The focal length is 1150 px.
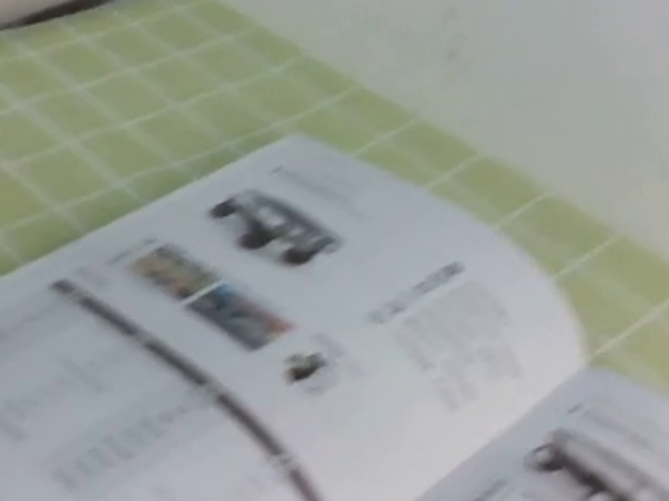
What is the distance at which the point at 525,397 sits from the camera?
0.536 metres

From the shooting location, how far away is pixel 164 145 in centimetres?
66.3

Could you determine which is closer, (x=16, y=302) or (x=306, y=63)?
(x=16, y=302)

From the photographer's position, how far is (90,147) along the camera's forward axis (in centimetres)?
65.0

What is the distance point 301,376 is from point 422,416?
0.057 meters

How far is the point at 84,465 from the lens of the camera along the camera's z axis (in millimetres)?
439

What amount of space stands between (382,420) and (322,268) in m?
0.095

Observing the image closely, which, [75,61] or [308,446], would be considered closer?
[308,446]

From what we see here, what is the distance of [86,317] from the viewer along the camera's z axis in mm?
511

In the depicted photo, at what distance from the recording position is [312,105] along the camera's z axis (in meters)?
0.720

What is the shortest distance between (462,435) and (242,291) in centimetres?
12.1

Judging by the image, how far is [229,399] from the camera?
0.478m

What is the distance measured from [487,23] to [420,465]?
0.293 metres

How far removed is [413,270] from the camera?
573mm

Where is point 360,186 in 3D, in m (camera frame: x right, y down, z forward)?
(0.014, -0.034, 0.634)

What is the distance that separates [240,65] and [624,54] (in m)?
0.239

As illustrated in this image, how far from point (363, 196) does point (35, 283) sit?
0.187m

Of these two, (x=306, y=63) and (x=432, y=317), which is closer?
(x=432, y=317)

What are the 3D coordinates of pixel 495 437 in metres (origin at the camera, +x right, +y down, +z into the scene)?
(0.071, 0.083, 0.515)

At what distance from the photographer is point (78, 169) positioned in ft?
2.068

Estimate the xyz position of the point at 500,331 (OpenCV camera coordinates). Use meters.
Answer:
(0.079, 0.039, 0.556)
